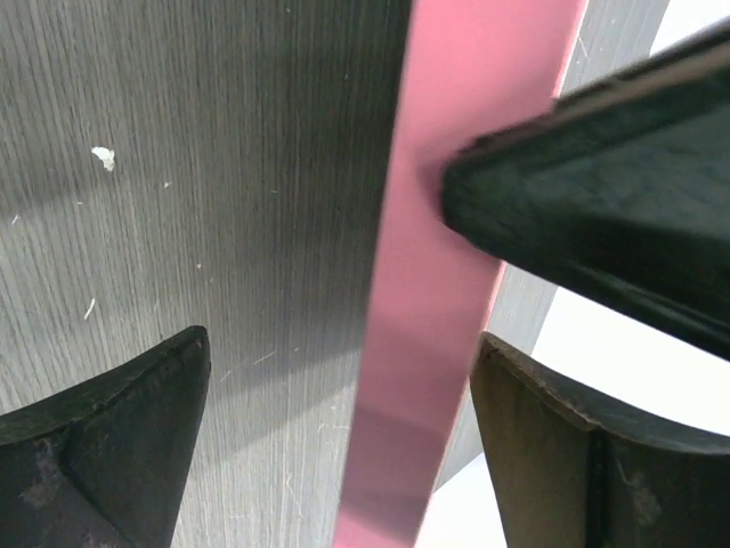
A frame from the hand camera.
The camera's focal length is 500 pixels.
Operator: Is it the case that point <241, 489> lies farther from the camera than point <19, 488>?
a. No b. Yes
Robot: b. Yes
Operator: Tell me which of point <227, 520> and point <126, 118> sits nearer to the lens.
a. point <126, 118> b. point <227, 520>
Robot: a. point <126, 118>
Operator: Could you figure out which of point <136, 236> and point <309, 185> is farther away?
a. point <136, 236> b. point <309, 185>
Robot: b. point <309, 185>
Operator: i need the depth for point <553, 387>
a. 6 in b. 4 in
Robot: b. 4 in
